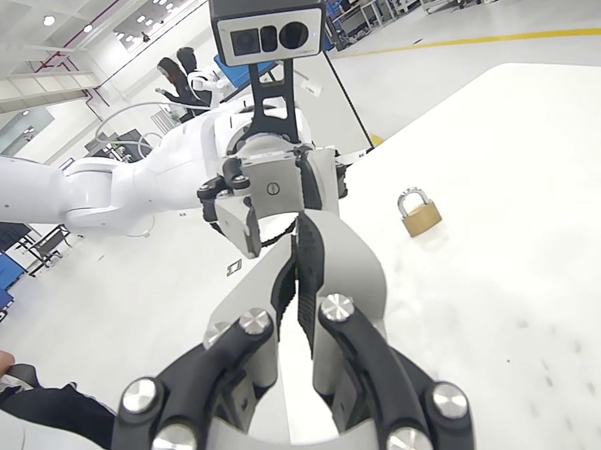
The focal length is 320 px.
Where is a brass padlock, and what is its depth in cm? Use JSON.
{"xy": [424, 216], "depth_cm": 39.8}
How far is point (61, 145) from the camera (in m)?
6.101
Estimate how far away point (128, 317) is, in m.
2.816
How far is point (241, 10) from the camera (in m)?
0.190
